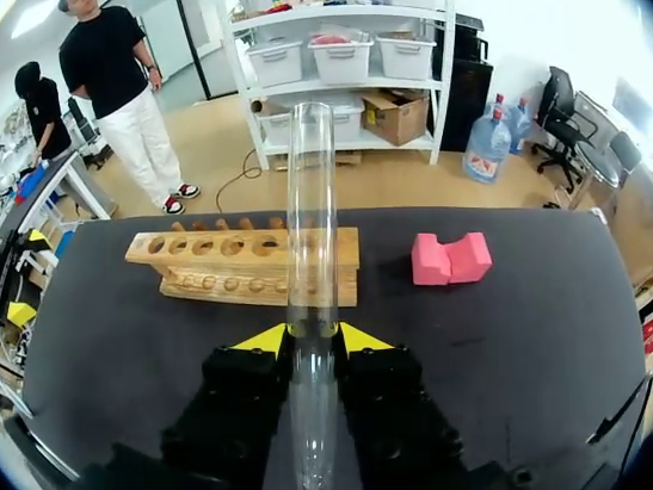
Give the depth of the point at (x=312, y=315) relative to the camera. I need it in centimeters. That's 9.4 cm.
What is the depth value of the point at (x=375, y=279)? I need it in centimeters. Estimated at 26.8 cm.
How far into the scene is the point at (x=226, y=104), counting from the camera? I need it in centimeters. Depth: 254.6 cm.
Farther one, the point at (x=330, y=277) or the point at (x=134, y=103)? The point at (x=134, y=103) is deeper.
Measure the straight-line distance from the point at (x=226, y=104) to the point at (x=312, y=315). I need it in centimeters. Straight line: 323.7 cm.
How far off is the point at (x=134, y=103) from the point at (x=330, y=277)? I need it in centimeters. roughly 153.9 cm
